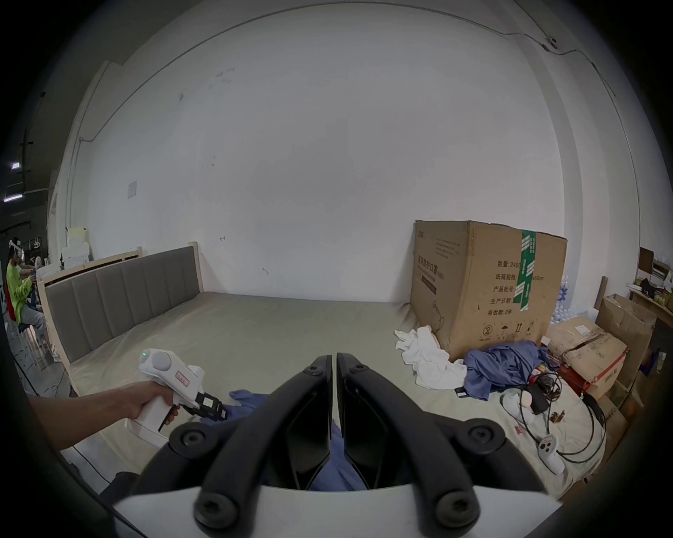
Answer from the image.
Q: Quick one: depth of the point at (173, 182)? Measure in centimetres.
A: 118.3cm.
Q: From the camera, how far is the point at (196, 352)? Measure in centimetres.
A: 61.3cm.
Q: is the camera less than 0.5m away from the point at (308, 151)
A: No.
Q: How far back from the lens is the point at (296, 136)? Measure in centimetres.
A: 103.5cm.
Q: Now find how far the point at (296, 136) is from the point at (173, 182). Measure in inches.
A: 44.2in.
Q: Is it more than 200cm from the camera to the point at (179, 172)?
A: No.
